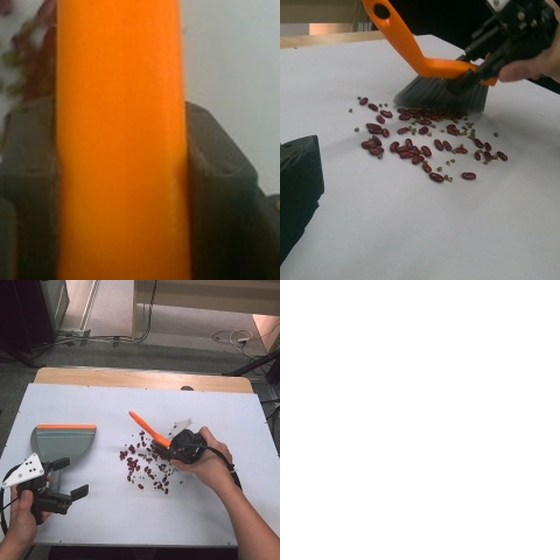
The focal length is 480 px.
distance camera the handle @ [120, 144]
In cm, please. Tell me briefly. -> 6.7 centimeters or so.
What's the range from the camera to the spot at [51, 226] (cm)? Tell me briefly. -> 6.5 centimeters, roughly.
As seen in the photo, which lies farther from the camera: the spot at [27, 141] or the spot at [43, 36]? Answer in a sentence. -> My answer is the spot at [43, 36].
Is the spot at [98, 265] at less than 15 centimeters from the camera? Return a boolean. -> True
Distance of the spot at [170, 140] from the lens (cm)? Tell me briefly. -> Around 6.9 centimeters.
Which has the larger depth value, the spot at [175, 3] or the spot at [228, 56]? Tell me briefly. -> The spot at [228, 56], by depth.
